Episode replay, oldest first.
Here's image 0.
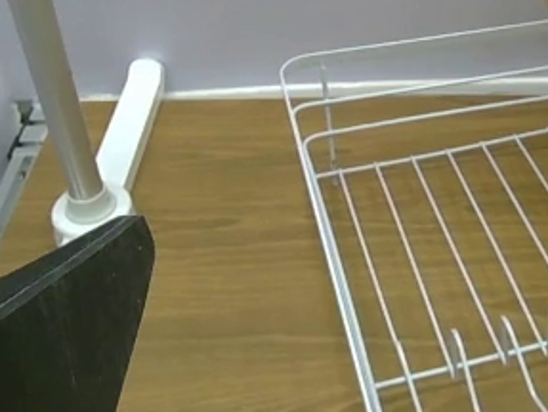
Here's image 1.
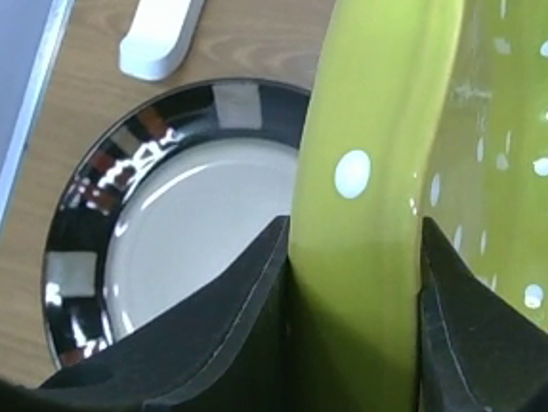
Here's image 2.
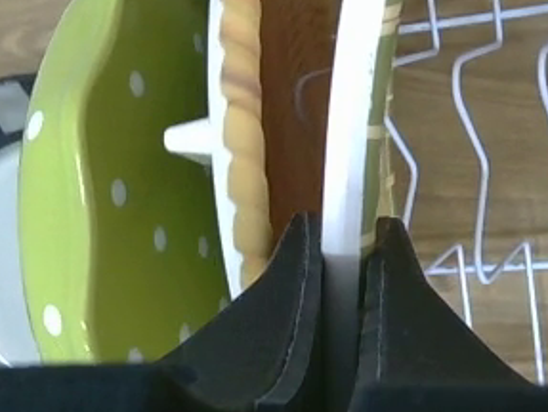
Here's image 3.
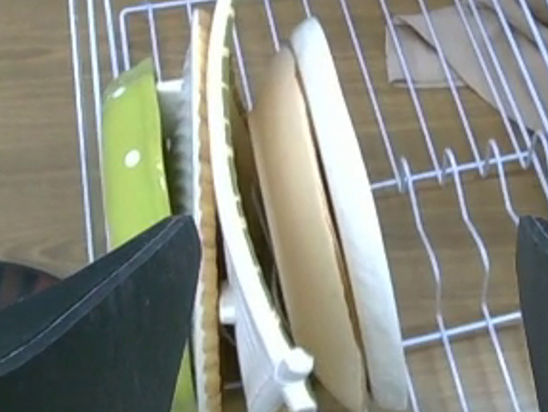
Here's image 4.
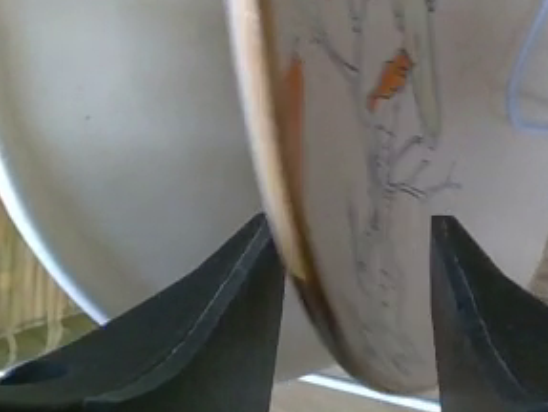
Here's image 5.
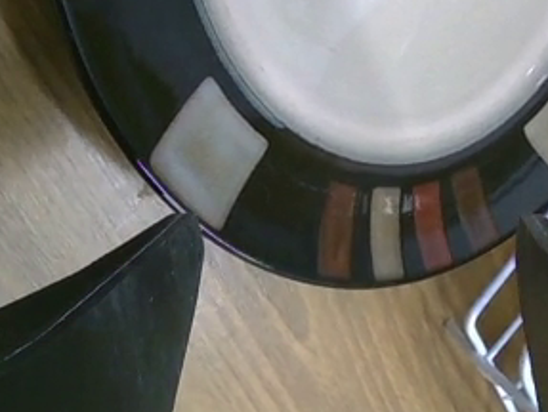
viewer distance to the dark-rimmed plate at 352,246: 0.21 metres
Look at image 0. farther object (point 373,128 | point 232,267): point 373,128
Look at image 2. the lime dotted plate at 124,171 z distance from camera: 0.19 metres
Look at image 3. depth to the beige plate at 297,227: 0.33 metres
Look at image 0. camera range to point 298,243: 0.56 metres
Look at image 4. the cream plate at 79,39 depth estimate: 0.12 metres
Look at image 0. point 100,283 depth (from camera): 0.13 metres
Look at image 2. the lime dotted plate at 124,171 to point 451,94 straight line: 0.19 metres
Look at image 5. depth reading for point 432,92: 0.22 metres
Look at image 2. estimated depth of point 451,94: 0.33 metres
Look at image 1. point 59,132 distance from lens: 0.48 metres
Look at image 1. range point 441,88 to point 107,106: 0.38 metres
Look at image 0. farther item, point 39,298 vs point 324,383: point 324,383
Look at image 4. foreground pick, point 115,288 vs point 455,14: point 115,288
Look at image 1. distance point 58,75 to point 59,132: 0.04 metres
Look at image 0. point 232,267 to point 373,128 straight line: 0.18 metres
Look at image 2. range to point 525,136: 0.32 metres
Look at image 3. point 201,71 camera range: 0.31 metres
